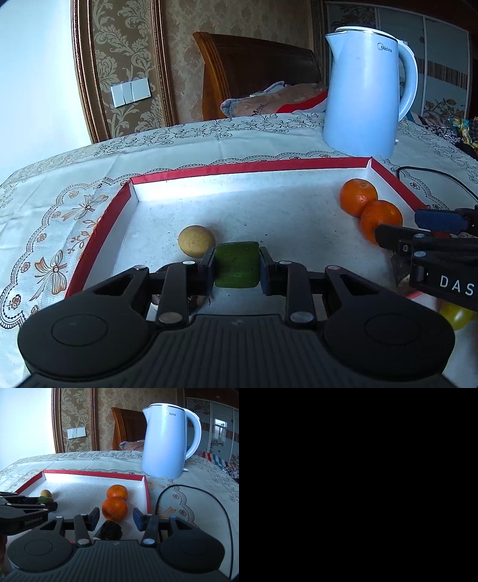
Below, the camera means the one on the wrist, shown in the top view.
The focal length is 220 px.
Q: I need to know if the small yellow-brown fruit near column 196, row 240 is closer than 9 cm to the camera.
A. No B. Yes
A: A. No
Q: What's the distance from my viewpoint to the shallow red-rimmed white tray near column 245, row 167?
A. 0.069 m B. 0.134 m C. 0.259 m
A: C. 0.259 m
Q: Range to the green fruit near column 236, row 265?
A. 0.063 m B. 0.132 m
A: B. 0.132 m
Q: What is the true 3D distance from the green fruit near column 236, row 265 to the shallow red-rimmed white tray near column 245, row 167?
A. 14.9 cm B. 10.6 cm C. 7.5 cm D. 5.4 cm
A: A. 14.9 cm
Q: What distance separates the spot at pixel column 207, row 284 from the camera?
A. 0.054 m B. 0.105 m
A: B. 0.105 m
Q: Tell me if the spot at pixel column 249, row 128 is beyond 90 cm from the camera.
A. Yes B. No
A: B. No
